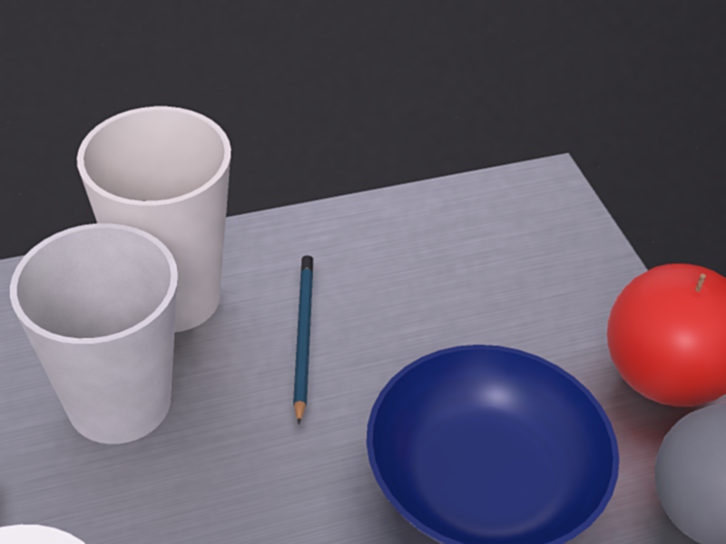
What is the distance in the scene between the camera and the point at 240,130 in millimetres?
2169

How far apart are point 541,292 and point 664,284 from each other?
3.79 inches

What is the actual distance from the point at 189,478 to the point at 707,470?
242 millimetres

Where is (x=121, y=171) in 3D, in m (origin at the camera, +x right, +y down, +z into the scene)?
(-0.127, -0.053, 0.576)

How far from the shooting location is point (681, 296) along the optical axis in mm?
539

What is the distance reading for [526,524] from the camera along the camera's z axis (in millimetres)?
519

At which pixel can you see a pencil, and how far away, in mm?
(303,336), 591 mm

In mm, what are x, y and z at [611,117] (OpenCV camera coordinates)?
(506, -316, 2241)

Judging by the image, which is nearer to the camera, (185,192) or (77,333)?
(77,333)

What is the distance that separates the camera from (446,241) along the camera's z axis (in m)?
0.655

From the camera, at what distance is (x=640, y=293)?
1.806 feet

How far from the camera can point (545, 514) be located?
522 mm

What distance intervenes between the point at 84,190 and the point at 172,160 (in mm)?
1509

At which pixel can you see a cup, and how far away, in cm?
(101,302), 55.1 cm

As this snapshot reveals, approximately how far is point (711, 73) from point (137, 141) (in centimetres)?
201.6

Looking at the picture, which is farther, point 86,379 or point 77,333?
point 77,333

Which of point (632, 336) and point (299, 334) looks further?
point (299, 334)

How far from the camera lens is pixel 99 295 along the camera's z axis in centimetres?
54.8

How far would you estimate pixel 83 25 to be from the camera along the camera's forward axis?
2.393 m
